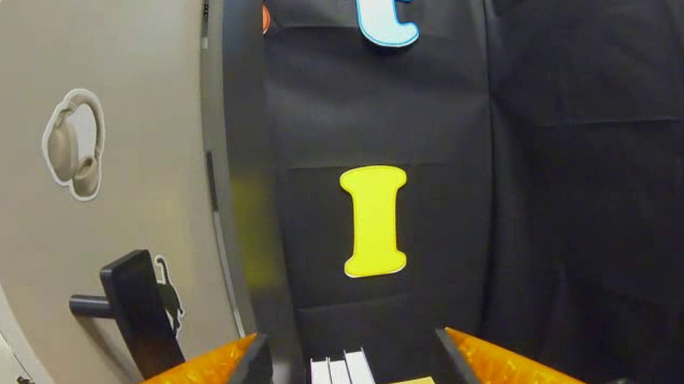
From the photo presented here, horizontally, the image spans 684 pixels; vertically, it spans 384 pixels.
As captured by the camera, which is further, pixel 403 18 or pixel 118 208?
pixel 403 18

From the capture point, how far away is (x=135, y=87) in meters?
0.174

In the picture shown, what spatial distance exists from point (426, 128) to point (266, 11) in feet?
1.844

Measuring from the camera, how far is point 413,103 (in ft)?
2.873

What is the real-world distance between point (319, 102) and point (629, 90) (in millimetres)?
708

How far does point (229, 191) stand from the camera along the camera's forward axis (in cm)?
31.5

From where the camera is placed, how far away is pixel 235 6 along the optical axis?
353 mm

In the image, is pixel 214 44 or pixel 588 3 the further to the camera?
pixel 588 3

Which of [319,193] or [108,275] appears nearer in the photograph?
[108,275]

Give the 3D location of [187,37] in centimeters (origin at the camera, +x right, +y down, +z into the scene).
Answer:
(-13.9, -15.6, 25.7)

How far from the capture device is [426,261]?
3.002 ft

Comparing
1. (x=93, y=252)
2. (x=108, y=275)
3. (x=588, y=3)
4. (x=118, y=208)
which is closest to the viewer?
(x=108, y=275)

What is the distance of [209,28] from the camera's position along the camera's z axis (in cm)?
29.6

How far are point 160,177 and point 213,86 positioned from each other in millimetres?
141

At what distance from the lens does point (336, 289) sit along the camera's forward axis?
2.865 feet

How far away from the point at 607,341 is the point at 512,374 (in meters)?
0.725

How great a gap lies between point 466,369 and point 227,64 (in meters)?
0.350

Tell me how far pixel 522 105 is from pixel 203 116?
78.1 cm

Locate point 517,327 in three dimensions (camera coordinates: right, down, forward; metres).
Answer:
(0.491, 0.439, 0.815)

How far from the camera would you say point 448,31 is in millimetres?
884

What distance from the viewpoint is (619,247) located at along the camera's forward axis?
511 mm

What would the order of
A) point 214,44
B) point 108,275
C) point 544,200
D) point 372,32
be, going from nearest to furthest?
point 108,275, point 214,44, point 544,200, point 372,32

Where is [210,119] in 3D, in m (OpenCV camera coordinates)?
(-0.125, -0.078, 0.305)
